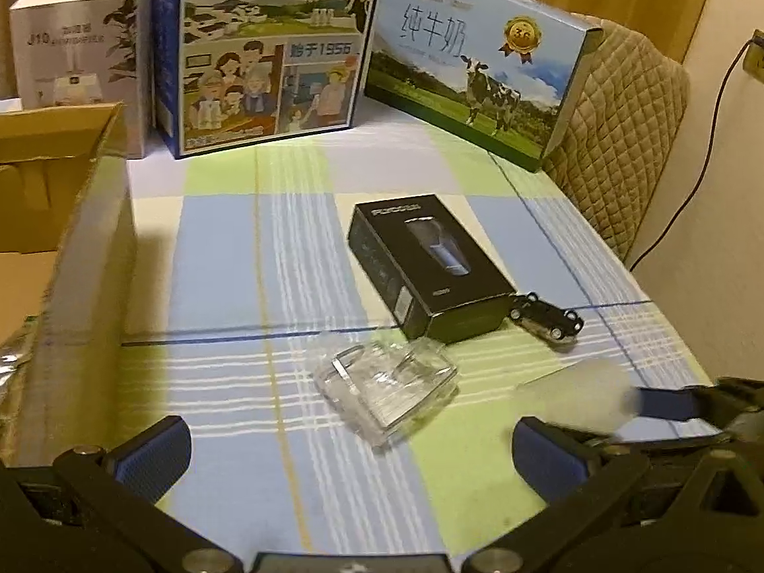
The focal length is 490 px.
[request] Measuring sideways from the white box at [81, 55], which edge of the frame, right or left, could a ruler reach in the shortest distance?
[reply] left
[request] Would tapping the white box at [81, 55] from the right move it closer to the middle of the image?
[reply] no
